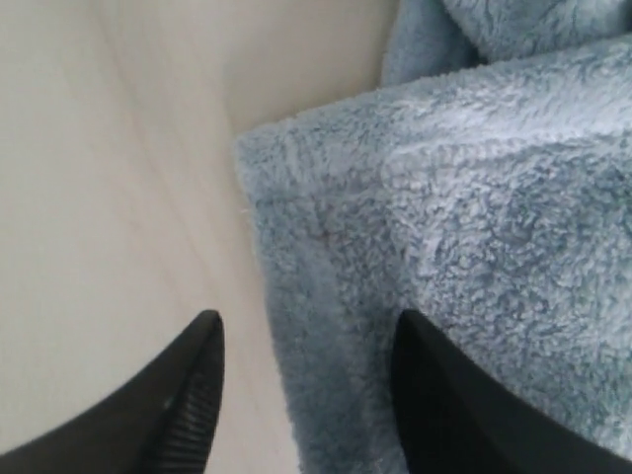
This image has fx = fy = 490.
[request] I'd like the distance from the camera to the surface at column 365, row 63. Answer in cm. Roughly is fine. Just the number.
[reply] 13
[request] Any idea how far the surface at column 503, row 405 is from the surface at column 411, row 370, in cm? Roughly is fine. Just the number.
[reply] 3
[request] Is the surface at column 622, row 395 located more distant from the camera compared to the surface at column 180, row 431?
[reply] Yep.
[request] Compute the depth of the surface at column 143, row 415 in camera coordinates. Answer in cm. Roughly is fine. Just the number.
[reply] 7
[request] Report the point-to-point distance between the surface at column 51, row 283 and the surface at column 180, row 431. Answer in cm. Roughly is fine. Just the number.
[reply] 8
